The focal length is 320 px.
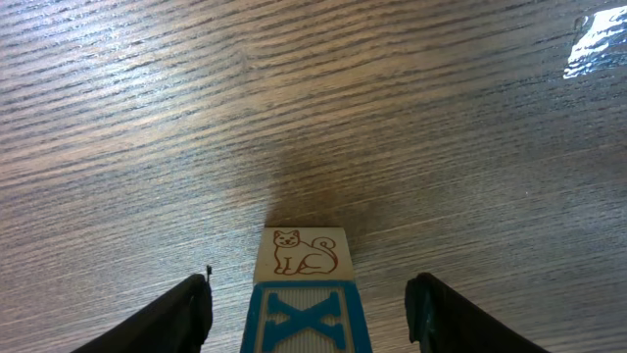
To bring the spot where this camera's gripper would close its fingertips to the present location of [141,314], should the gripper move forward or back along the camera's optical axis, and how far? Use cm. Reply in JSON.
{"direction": "back", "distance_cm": 2.7}

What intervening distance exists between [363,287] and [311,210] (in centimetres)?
4.3

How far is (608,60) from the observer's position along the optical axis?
0.102 m

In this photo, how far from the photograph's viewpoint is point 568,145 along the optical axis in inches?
4.43

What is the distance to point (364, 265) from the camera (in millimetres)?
129

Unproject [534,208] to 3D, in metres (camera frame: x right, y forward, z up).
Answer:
(0.085, 0.122, -0.012)

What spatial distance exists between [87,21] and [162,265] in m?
0.088

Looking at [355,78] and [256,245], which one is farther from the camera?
[256,245]

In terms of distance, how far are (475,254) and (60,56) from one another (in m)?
0.163

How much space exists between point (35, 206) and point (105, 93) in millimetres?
53

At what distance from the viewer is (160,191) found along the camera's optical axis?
115mm

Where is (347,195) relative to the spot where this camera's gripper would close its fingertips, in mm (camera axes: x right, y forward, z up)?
(13, 22, 27)

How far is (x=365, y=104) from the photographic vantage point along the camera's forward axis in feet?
0.346

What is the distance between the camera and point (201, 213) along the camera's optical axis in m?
0.118

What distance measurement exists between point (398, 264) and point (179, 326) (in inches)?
3.38

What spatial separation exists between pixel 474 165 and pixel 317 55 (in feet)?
0.223

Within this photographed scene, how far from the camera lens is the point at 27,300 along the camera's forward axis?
0.431ft

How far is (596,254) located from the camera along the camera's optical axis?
0.131 meters

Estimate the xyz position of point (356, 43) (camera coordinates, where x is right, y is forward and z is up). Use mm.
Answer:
(13, 98, 41)

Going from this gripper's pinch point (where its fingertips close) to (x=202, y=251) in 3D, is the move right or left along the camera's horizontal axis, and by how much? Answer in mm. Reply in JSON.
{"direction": "left", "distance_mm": 43}

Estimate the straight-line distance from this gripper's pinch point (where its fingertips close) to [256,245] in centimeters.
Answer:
3.7

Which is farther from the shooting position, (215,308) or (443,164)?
(215,308)

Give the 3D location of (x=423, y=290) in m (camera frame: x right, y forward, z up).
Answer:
(0.030, 0.087, -0.031)

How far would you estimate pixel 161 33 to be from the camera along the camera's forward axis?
3.76 inches

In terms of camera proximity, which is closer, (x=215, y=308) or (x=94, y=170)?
(x=94, y=170)
